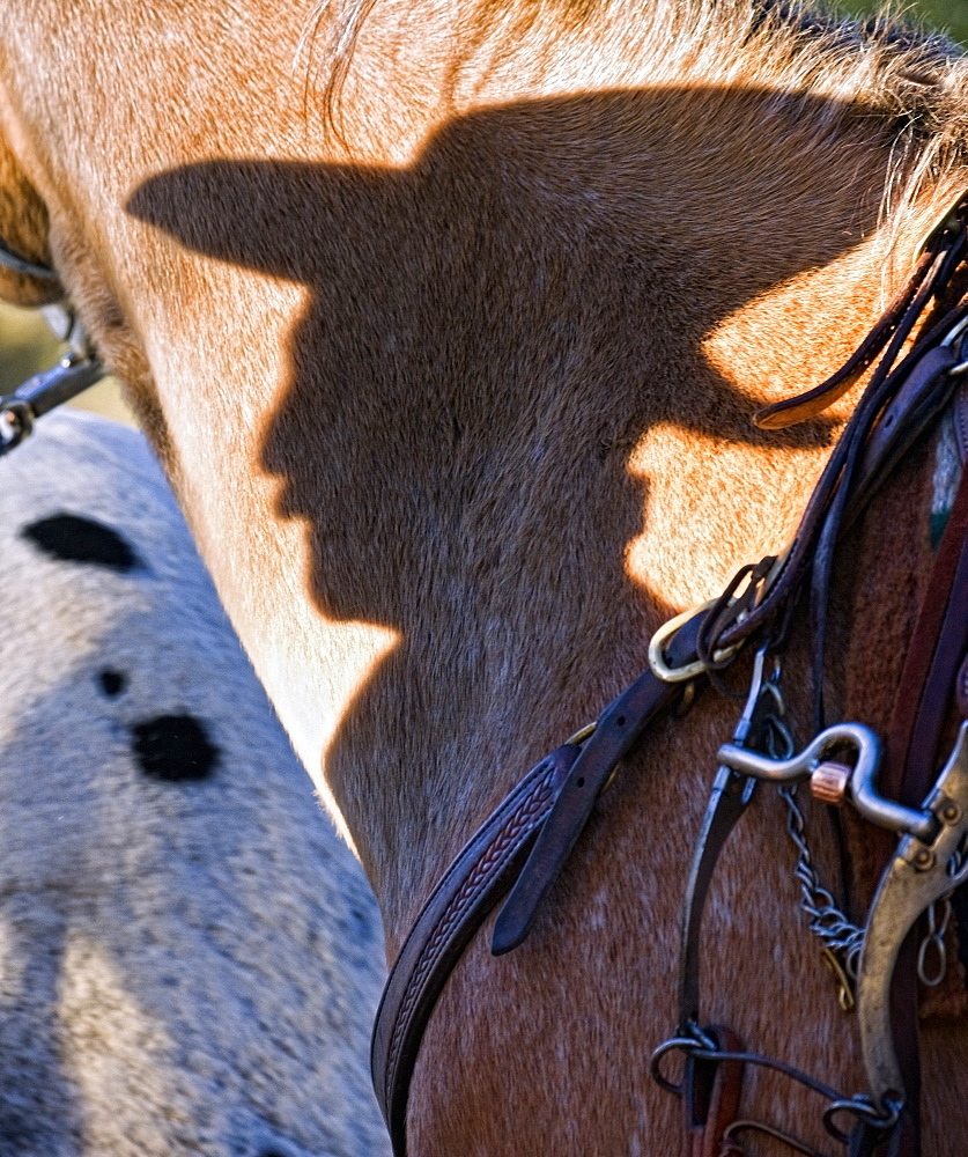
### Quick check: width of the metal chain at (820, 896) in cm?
1.4cm

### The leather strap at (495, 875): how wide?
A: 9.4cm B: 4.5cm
B

